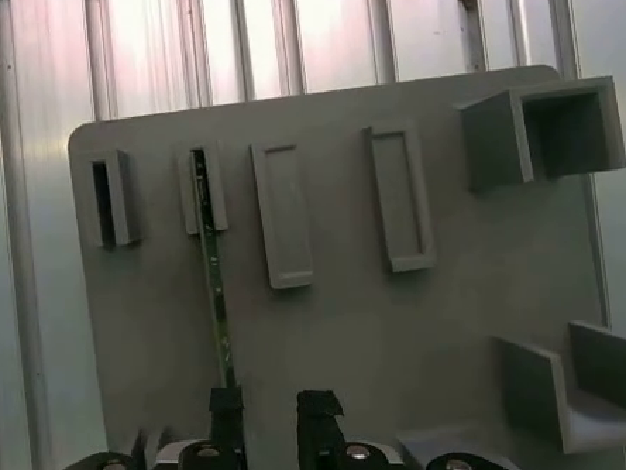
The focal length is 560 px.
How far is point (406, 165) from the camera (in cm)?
21.9
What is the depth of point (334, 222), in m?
0.225
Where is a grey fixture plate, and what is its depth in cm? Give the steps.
Location: (398, 340)
Endpoints: (98, 354), (597, 289)
Span in the image = √((597 - 98)² + (354 - 289)²) = 503 px
Physical span ≈ 20.5 cm
Distance from the camera = focal length · physical span / span in the image = 560 · 20.5 / 503 = 22.8 cm
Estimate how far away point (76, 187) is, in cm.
21.4
